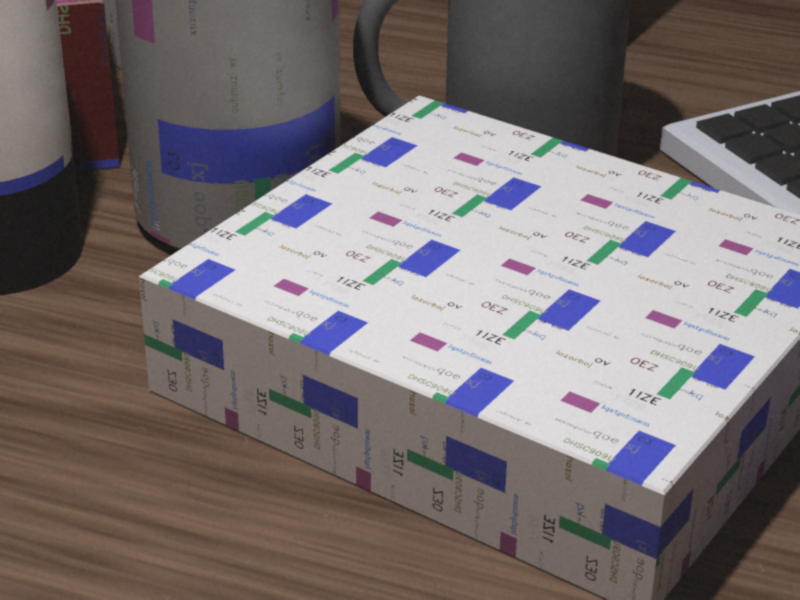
How far does the point at <186, 165> lie from the point of view of this shot in millimeters?

Roughly 584 mm.

Tell me the distance from the viewpoint to the point at <479, 332>. I need it in millimeters.

Roughly 491 mm.

Work out how far the point at <182, 578> is from the point at <479, 332>. I need it in millimeters.

Roughly 112 mm.

Measure how far the point at <774, 432> and the point at <747, 133> are from each other. I need it in millimeters.

Roughly 196 mm.

Q: distance between the point at <141, 277> and the point at <186, 165> in millimeters?

Roughly 79 mm.

How far is the point at <309, 468> from where the picture was taken in millimeters?

Roughly 509 mm.

